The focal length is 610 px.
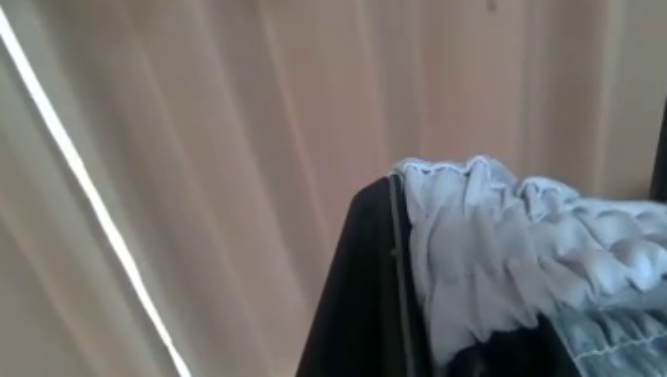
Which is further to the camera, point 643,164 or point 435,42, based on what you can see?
point 643,164

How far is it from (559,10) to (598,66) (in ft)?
0.427

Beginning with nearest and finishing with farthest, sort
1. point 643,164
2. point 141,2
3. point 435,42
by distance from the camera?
point 141,2, point 435,42, point 643,164

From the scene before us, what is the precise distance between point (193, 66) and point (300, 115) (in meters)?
0.153

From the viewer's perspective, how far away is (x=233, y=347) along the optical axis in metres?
0.985

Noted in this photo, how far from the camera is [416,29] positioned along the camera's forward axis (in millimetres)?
806

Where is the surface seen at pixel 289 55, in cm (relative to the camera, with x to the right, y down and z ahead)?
(-5.5, -16.5, 77.0)

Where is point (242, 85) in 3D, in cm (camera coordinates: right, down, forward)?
(-11.3, -12.7, 76.7)

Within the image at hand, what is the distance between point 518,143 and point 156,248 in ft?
1.852

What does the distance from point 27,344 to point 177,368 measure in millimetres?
218

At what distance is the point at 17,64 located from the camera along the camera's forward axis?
2.206 ft

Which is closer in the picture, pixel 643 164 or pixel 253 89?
pixel 253 89

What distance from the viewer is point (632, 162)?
3.473 ft

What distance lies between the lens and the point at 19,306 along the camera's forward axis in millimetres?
821

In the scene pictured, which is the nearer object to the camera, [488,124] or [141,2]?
[141,2]

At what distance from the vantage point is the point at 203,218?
854mm

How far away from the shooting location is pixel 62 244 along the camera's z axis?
79.9 centimetres

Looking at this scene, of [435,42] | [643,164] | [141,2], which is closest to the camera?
[141,2]

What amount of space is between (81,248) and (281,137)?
0.300 metres

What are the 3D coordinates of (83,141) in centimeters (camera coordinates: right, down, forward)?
(-29.6, -5.5, 73.7)

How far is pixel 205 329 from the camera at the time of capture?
3.089 feet

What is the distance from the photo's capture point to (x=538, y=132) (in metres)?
0.959

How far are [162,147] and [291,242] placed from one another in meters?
0.240
